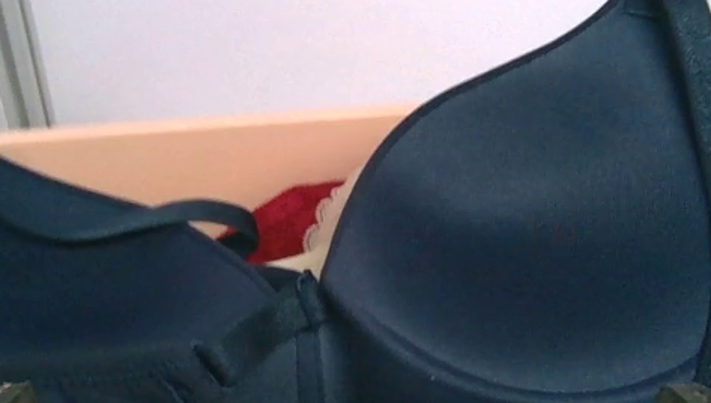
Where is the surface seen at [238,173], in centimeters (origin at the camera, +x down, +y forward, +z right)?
(-1.3, 29.3, -5.3)

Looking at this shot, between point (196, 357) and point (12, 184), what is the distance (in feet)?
0.313

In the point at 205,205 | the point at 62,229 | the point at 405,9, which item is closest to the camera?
the point at 62,229

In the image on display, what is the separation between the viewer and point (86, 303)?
0.614 ft

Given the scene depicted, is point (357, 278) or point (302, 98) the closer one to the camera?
point (357, 278)

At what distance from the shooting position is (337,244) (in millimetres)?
191

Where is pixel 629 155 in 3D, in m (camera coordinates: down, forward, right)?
(-0.014, 0.195, 0.081)

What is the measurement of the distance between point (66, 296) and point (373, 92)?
0.419 metres

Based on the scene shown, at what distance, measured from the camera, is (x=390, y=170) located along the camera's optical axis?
199 millimetres

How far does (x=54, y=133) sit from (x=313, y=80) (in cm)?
31.4

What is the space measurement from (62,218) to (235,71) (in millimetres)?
379

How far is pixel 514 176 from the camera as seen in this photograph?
0.643ft

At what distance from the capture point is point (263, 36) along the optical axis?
544 millimetres

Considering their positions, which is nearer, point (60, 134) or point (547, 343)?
point (547, 343)

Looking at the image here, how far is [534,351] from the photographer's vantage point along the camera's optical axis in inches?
6.95

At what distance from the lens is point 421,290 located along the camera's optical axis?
185mm

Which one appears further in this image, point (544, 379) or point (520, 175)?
point (520, 175)

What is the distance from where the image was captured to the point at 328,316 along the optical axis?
183 millimetres

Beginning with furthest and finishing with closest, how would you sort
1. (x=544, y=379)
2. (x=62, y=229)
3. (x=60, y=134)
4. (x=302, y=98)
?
(x=302, y=98)
(x=60, y=134)
(x=62, y=229)
(x=544, y=379)

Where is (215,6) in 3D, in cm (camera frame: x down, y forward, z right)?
(-16.1, 53.0, -11.6)

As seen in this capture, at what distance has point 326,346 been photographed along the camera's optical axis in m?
0.180

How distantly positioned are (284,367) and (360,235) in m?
0.044

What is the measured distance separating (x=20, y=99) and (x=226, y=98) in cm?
17.4
